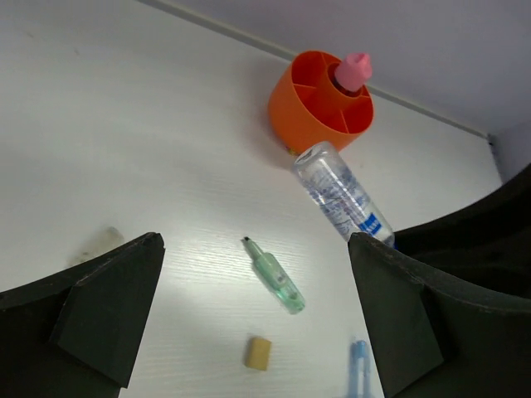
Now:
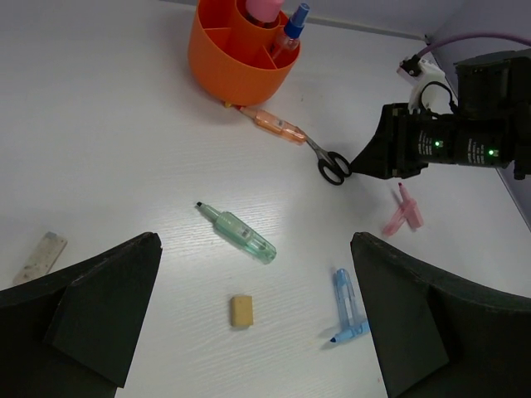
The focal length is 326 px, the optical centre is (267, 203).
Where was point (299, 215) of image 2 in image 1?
[333, 274]
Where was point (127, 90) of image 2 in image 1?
[210, 119]
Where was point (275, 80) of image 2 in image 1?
[343, 142]
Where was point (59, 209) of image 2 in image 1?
[125, 208]
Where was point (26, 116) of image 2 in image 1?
[123, 120]
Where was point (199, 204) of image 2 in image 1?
[246, 239]
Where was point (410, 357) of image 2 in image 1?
on the gripper
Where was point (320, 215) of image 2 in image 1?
[353, 280]
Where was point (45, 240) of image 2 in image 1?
[107, 233]
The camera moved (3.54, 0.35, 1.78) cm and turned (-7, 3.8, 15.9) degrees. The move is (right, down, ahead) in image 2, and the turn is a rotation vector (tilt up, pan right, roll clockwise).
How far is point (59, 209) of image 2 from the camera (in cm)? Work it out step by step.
Same point in image 1: (125, 208)
Lens distortion: small
With the camera's turn undone = (125, 208) rotated by (7, -3.8, -15.9) degrees = (101, 211)
Shift in x = 101 - 59 = 42 px
Pixels from centre = 101 - 267 = -166 px
Depth = (focal length * move right - pixels from centre * move ahead) / shift = (326 * 3.54 - (-166) * 1.78) / 42 = (1154.04 - (-295.48)) / 42 = 1449.52 / 42 = 34.5 cm
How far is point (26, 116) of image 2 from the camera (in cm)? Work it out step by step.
Same point in image 1: (123, 120)
Lens distortion: small
With the camera's turn undone = (123, 120) rotated by (7, -3.8, -15.9) degrees = (67, 122)
Shift in x = 67 - 26 = 41 px
Pixels from centre = 67 - 267 = -200 px
Depth = (focal length * move right - pixels from centre * move ahead) / shift = (326 * 3.54 - (-200) * 1.78) / 41 = (1154.04 - (-356)) / 41 = 1510.04 / 41 = 36.8 cm
